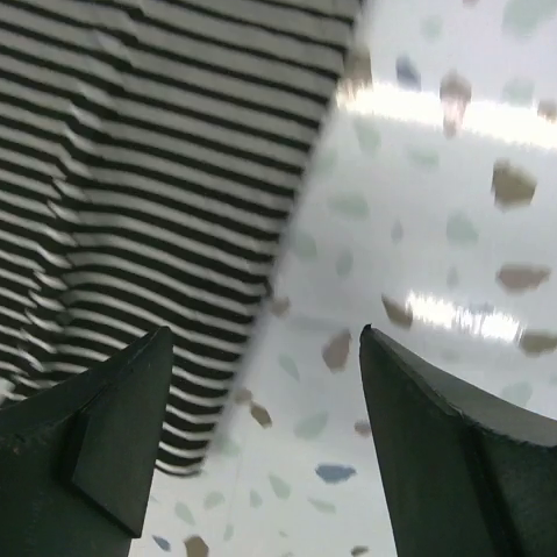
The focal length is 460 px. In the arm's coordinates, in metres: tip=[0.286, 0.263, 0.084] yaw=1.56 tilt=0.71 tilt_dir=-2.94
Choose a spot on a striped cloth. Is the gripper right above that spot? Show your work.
Striped cloth: at (99, 156)
Going straight down, the gripper lands at: (290, 299)
Gap right in the image ≈ -0.086 m
Gap up in the image ≈ 0.063 m
Image right, in the arm's axes = (cos(yaw), sin(yaw)) = (cos(1.56), sin(1.56)) = (0.011, 1.000)
Image up, in the arm's axes = (-sin(yaw), cos(yaw)) = (-1.000, 0.011)
Move = gap right · image right + gap up · image up = -0.086 · (0.011, 1.000) + 0.063 · (-1.000, 0.011) = (-0.064, -0.085) m
Target = tip + move = (0.286, 0.263) + (-0.064, -0.085) = (0.222, 0.178) m
Length of the move = √((-0.064)² + (-0.085)²) = 0.106 m
Lined up (within 0.02 m)? 0.106 ≥ 0.02, so no
